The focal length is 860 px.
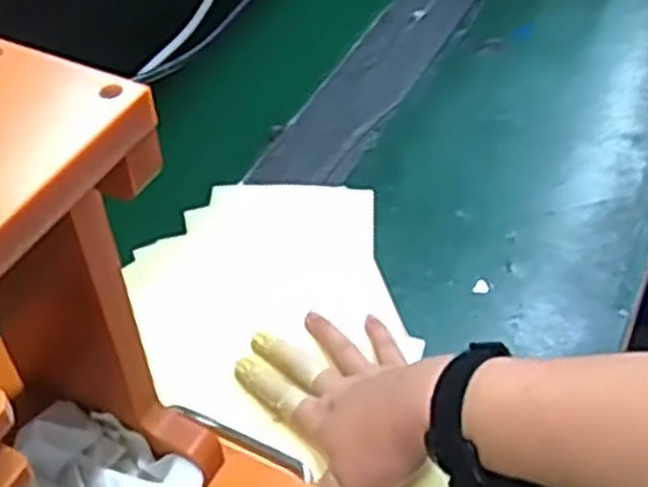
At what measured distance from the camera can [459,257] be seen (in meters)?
0.706

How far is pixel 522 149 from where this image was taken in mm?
789

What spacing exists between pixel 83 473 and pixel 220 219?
1.108 ft

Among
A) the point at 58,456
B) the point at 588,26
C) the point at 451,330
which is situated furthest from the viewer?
the point at 588,26

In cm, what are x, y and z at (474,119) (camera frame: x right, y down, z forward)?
(14.5, -12.0, 82.4)

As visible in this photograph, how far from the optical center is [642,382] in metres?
0.402

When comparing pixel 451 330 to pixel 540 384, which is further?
pixel 451 330

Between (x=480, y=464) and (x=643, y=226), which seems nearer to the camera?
(x=480, y=464)

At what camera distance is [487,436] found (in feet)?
1.514

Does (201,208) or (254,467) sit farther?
(201,208)

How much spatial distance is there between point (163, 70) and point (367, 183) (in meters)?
0.263

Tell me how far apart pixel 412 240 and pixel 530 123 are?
7.25 inches

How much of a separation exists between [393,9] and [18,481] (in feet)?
2.524

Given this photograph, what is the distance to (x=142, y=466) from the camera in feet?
1.430

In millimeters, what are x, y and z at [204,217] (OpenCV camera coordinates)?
(-100, -22, 728)

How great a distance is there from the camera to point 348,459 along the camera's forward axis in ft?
1.733

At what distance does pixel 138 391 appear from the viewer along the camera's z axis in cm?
41.9

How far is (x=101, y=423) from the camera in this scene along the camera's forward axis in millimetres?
446

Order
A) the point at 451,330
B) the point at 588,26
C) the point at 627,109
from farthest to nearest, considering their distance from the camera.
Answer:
the point at 588,26 → the point at 627,109 → the point at 451,330

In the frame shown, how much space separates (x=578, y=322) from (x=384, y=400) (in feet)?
0.721

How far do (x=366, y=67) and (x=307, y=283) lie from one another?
0.960 ft

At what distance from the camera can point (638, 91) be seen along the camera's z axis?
851 mm

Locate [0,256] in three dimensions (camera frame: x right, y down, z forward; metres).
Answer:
(-0.089, 0.003, 0.239)
